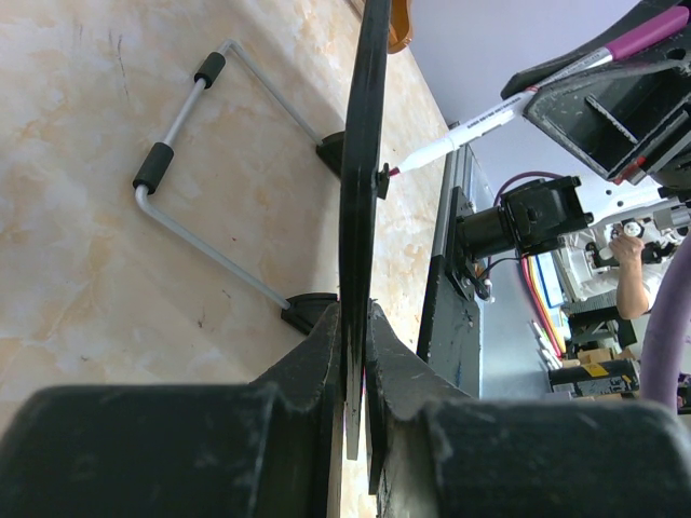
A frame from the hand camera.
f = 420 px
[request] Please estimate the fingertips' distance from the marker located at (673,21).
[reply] 226 millimeters
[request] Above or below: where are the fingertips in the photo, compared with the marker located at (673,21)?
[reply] below
